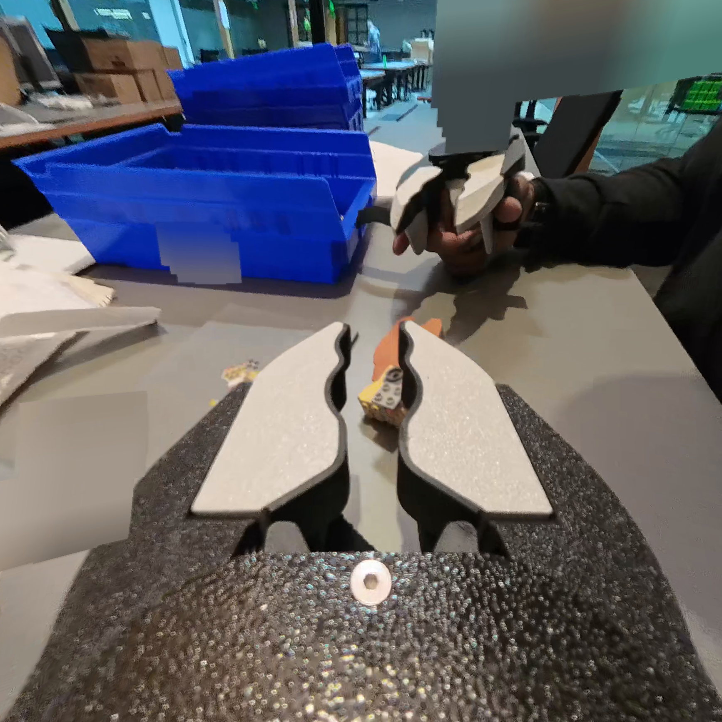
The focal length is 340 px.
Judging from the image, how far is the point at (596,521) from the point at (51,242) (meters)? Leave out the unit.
0.563
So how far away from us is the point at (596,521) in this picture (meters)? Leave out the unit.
0.060
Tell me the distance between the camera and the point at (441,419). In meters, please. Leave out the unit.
0.082
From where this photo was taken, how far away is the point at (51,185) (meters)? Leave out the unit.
0.312
